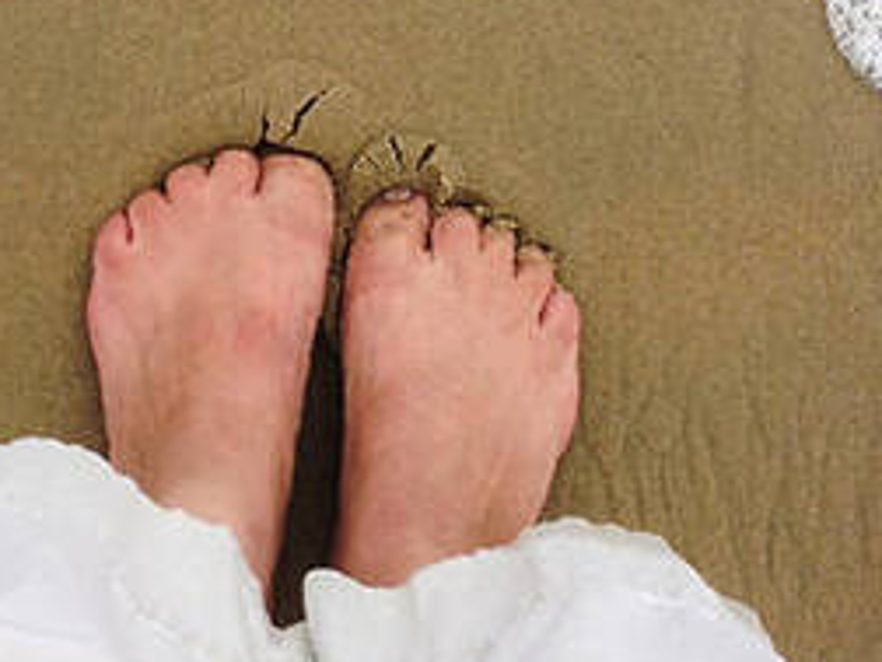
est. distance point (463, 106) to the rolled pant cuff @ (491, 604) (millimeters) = 288
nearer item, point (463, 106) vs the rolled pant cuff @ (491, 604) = rolled pant cuff @ (491, 604)
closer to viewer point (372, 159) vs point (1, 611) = point (1, 611)
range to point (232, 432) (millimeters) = 1114
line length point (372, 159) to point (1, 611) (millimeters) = 361
